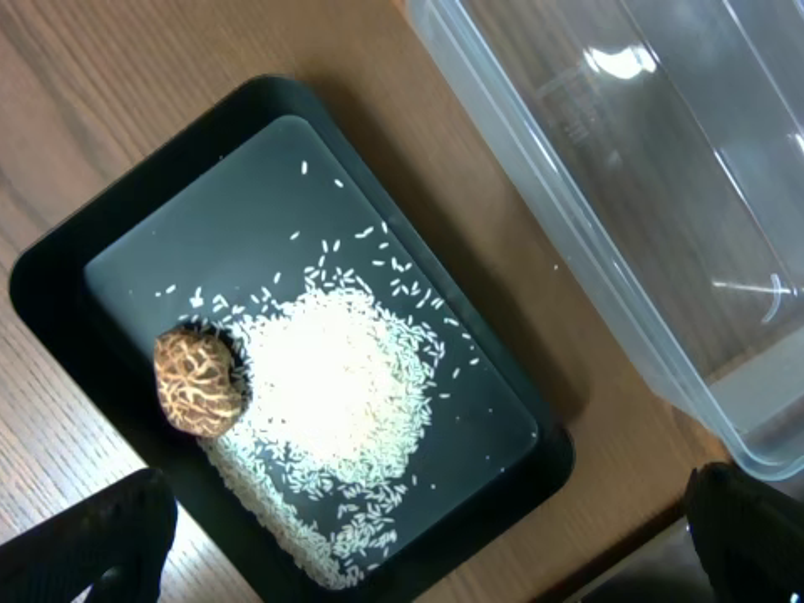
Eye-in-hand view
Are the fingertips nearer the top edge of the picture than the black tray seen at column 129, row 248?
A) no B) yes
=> A) no
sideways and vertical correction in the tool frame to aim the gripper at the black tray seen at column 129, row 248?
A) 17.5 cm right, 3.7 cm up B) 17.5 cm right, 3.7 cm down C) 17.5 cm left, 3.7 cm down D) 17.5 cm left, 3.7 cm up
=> C) 17.5 cm left, 3.7 cm down
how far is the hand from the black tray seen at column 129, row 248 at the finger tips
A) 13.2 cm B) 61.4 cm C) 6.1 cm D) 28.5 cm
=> D) 28.5 cm
